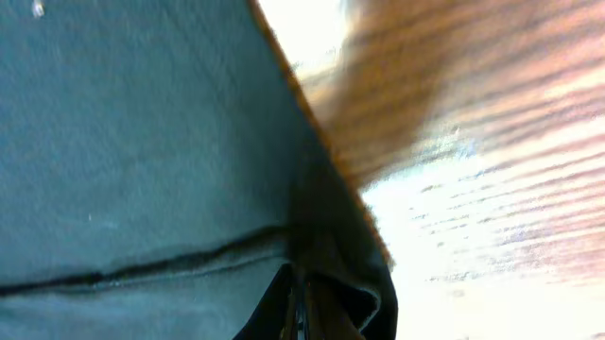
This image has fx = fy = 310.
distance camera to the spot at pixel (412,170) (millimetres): 87
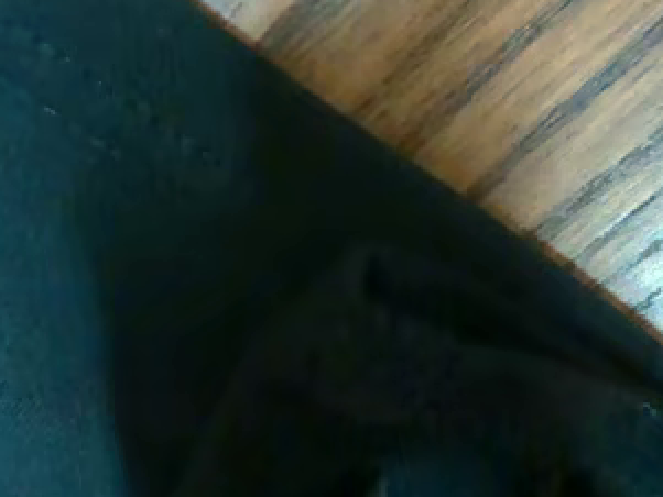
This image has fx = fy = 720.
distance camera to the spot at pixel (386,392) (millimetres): 86
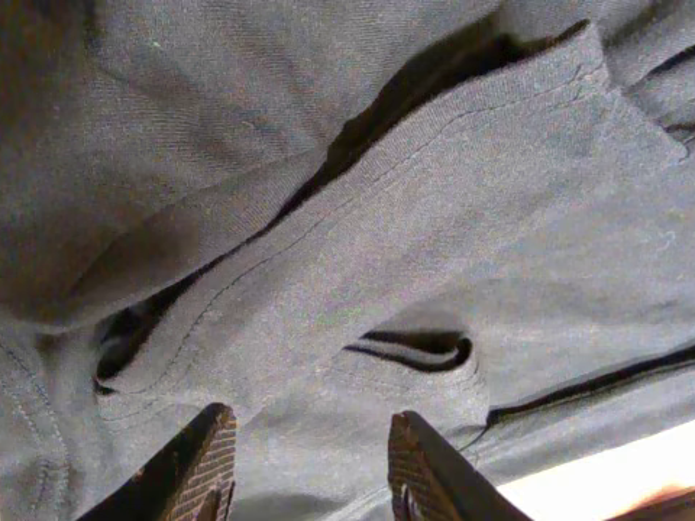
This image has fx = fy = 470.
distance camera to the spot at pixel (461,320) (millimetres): 204
